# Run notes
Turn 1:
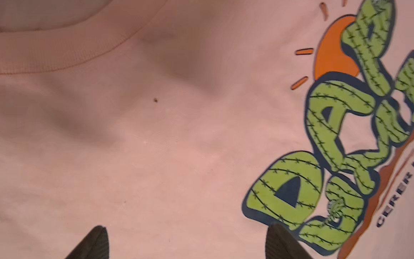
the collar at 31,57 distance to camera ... 9.7 cm.
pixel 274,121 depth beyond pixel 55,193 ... 5.0 cm.
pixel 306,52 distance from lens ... 16.4 cm.
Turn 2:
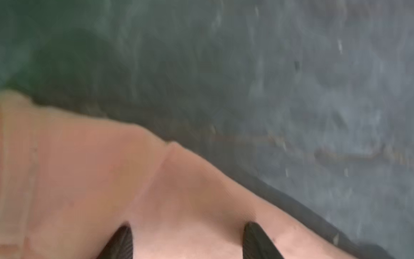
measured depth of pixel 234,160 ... 10.2 cm.
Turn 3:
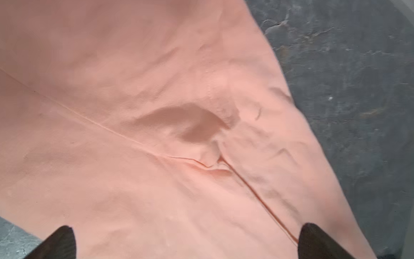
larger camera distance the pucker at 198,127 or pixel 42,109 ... The pucker at 198,127.
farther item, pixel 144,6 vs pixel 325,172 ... Pixel 325,172.
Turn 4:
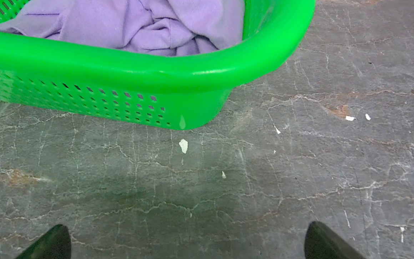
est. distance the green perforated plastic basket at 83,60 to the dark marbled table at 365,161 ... 18.5 cm.
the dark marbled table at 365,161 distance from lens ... 17.7 cm.
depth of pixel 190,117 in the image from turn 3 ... 20.2 cm.
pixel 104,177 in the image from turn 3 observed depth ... 17.2 cm.
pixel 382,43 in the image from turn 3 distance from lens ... 37.2 cm.
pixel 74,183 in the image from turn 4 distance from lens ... 15.7 cm.
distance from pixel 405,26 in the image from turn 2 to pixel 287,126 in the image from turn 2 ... 6.5 cm.
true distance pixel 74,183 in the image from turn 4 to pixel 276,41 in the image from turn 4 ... 14.7 cm.
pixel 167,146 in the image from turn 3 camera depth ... 19.5 cm.
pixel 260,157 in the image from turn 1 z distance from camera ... 17.7 cm.
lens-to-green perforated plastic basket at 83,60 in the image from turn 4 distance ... 8.2 cm.
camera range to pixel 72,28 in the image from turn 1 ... 10.0 cm.
